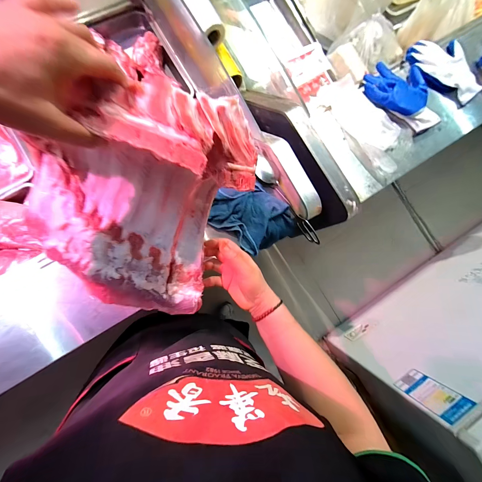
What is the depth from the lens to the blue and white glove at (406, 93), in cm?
58.7
